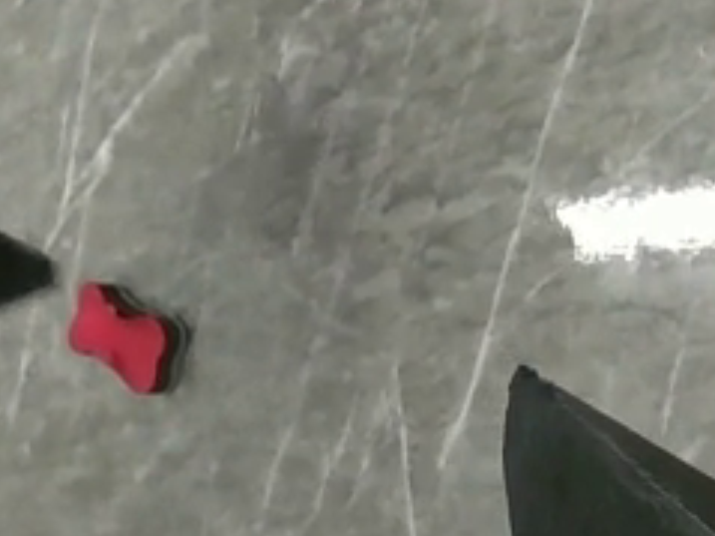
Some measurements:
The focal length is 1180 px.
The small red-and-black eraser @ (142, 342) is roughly 3.7 centimetres across.
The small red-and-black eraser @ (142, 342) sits 57.1 centimetres from the camera.
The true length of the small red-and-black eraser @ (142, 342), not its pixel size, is 6.5 centimetres.
